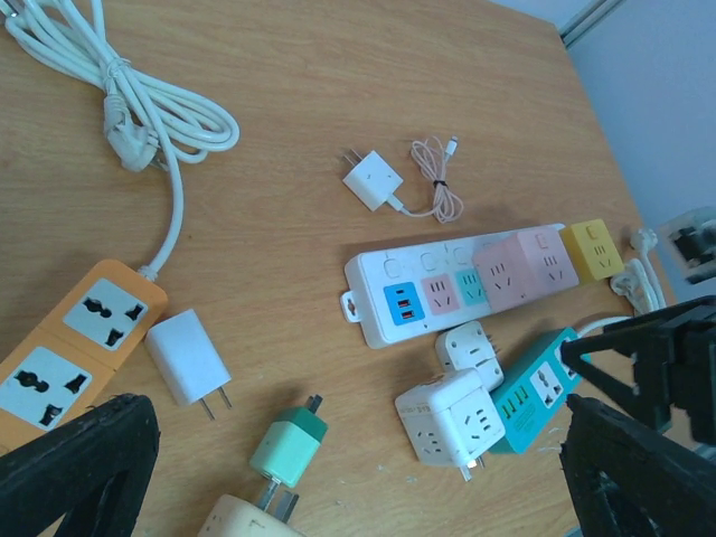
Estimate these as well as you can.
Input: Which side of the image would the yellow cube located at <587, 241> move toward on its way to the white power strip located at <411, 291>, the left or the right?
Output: left
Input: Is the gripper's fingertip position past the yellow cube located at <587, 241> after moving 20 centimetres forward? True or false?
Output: False.
